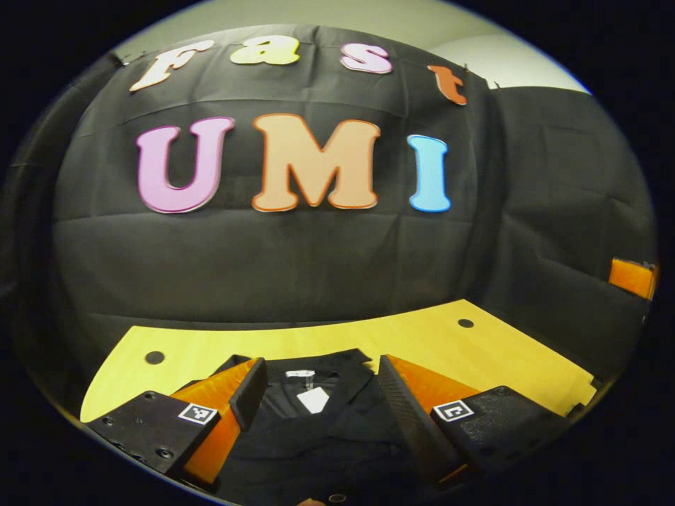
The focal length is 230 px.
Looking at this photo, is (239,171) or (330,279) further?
(330,279)

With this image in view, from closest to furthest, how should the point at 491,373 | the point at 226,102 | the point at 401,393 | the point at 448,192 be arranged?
the point at 401,393 → the point at 491,373 → the point at 226,102 → the point at 448,192

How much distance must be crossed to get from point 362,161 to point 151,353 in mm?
745

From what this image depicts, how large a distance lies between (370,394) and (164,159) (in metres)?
0.75

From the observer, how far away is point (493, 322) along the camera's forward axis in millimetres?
536

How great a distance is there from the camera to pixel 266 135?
0.46 m

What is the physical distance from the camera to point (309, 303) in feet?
2.01

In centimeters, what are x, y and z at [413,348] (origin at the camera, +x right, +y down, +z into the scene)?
(18.2, 25.0, 45.6)

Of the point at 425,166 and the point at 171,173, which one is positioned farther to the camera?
the point at 425,166

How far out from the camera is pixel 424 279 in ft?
2.14

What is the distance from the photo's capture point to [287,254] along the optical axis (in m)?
0.55

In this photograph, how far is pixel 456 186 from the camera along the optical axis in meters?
0.59

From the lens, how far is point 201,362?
13.50 inches

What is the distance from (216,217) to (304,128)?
1.086 ft

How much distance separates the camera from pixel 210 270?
1.634ft

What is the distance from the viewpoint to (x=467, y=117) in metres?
0.52

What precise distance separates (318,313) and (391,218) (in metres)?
0.38

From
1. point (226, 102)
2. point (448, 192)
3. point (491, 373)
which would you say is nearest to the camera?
point (491, 373)

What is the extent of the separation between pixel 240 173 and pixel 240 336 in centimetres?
44.7

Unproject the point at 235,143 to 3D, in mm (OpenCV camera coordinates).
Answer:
(-245, -312, 447)

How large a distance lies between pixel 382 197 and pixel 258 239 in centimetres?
35.0

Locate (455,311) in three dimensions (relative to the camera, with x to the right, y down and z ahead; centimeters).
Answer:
(38.2, 21.1, 62.5)
